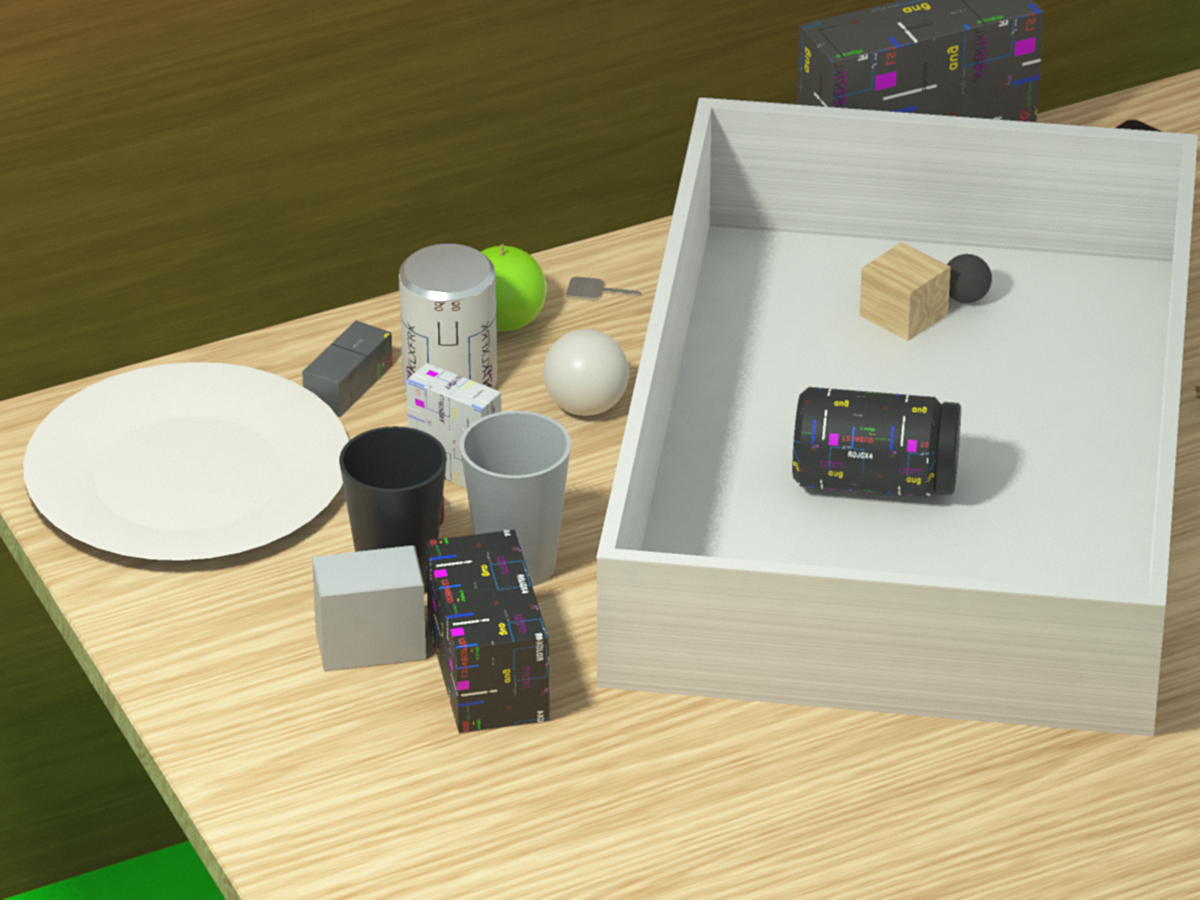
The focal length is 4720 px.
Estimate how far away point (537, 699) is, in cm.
336.1
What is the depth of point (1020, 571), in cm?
350.7
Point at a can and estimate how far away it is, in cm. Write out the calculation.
Location: (449, 313)
Edges: (446, 244), (449, 371)
Size in pixels = √((449 - 446)² + (371 - 244)²) = 127 px
Actual size ≈ 9.9 cm
Depth = focal length · actual size / size in pixels = 4720 · 9.9 / 127 = 367.9 cm
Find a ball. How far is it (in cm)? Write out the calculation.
Location: (969, 278)
Edges: (967, 254), (972, 302)
Size in pixels = √((972 - 967)² + (302 - 254)²) = 48 px
Actual size ≈ 3.8 cm
Depth = focal length · actual size / size in pixels = 4720 · 3.8 / 48 = 373.7 cm
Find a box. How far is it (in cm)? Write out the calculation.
Location: (349, 366)
Edges: (331, 343), (372, 385)
Size in pixels = √((372 - 331)² + (385 - 343)²) = 59 px
Actual size ≈ 4.6 cm
Depth = focal length · actual size / size in pixels = 4720 · 4.6 / 59 = 368.0 cm
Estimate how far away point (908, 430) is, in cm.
353.1
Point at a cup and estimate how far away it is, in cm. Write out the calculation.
Location: (518, 482)
Edges: (467, 490), (563, 503)
Size in pixels = √((563 - 467)² + (503 - 490)²) = 97 px
Actual size ≈ 7.1 cm
Depth = focal length · actual size / size in pixels = 4720 · 7.1 / 97 = 345.5 cm
